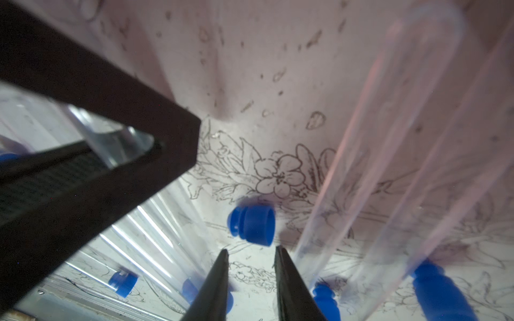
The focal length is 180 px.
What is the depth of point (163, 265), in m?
0.145
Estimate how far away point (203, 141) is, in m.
0.075
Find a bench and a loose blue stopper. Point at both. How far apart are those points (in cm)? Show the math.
Bench: at (250, 83), depth ≈ 5.9 cm
Loose blue stopper: at (252, 225), depth ≈ 8.1 cm
Gap across the image ≈ 5.1 cm
Depth gap = 8.1 - 5.9 = 2.2 cm
Total distance = √(gap across the image² + depth gap²) = √(5.1² + 2.2²) = 5.6 cm
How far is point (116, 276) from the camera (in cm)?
16.7
